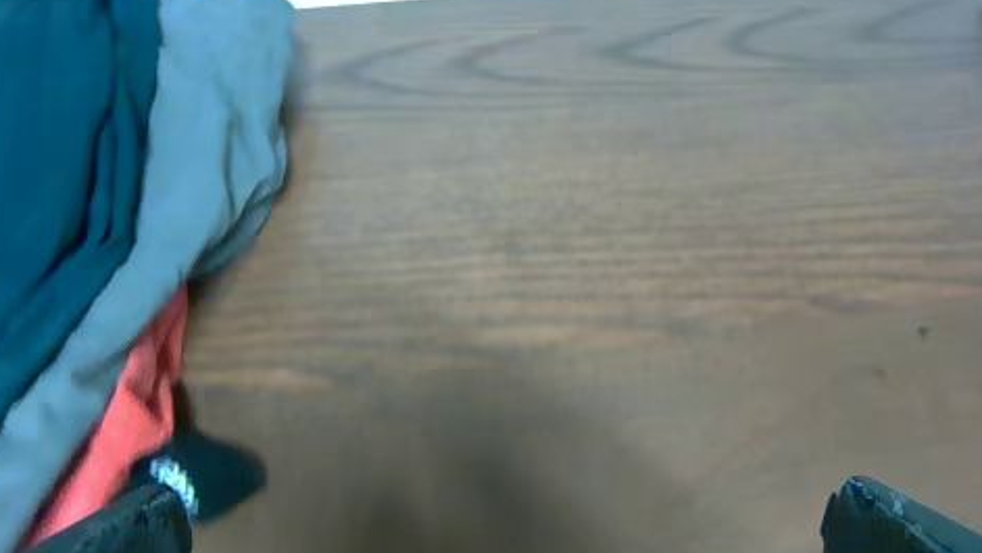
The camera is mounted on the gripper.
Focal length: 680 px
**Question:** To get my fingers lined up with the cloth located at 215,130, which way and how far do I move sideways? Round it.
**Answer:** left 16 centimetres

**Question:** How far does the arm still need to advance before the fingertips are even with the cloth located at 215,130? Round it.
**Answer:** 29 centimetres

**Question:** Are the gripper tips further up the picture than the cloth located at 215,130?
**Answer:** no

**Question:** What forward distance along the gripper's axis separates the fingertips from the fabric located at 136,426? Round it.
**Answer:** 13 centimetres

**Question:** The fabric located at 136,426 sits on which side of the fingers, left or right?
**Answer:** left

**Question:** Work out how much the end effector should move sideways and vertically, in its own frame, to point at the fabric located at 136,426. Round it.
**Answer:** left 14 centimetres and down 9 centimetres

